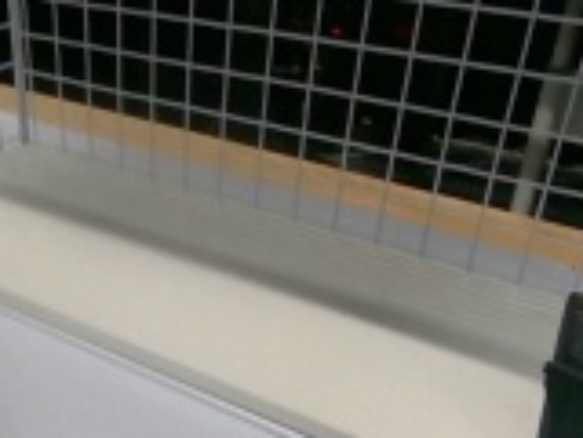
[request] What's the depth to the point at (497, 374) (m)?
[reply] 0.361 m.
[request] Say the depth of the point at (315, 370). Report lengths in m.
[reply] 0.351 m.
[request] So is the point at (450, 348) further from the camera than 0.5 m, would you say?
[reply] No.
